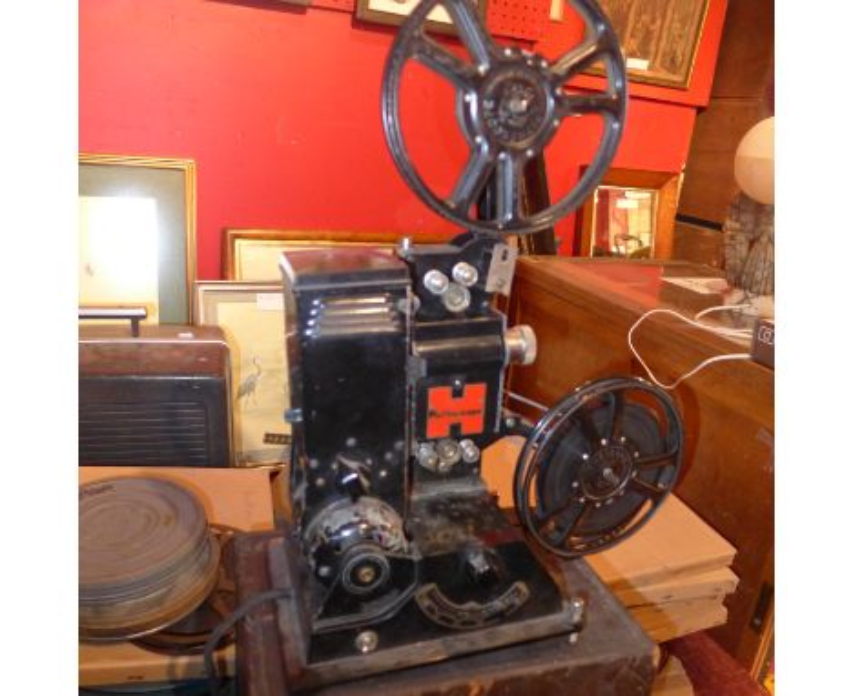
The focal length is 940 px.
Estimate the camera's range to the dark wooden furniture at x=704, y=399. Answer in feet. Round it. It's roughly 4 feet from the lens.
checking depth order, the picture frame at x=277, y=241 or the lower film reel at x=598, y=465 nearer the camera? The lower film reel, it seems.
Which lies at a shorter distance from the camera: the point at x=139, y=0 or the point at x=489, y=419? Going with the point at x=489, y=419.
